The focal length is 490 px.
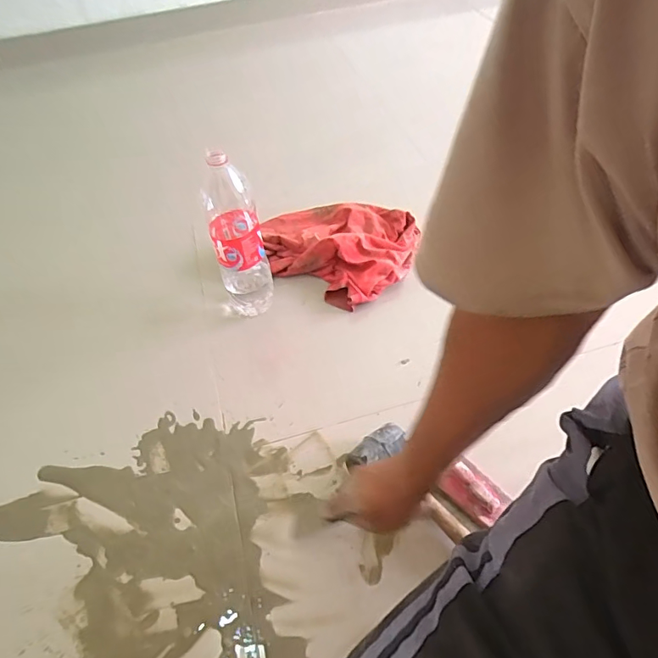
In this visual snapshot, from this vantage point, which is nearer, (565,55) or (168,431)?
(565,55)

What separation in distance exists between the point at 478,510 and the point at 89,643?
1.675ft

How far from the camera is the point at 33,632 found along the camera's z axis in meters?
0.602

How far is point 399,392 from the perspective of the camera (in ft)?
2.612

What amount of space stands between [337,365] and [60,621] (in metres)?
0.517

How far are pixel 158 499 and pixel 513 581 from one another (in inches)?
21.07

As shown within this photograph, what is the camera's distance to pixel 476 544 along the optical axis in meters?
0.395

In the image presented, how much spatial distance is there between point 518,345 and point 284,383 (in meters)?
0.487

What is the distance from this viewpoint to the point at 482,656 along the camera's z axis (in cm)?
31.3

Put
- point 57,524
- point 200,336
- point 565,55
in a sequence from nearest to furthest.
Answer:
point 565,55
point 57,524
point 200,336

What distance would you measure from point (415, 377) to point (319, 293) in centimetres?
26.1

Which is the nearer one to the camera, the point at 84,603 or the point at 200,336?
the point at 84,603

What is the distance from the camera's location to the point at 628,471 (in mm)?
324

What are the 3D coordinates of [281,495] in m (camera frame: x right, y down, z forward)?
(-0.068, 0.238, 0.694)

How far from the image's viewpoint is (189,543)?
660 mm

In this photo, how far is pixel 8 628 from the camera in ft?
1.986

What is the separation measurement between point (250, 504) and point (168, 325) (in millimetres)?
406

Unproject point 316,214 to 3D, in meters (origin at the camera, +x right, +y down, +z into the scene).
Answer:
(-0.027, -0.246, 1.050)

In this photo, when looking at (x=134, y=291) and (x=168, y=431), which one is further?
(x=134, y=291)

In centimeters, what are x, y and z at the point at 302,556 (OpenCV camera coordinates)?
(-3.5, 29.8, 63.6)

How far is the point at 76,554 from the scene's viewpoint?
2.165 feet

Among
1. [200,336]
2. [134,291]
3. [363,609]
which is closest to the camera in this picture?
[363,609]

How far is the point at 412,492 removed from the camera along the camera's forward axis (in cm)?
48.8
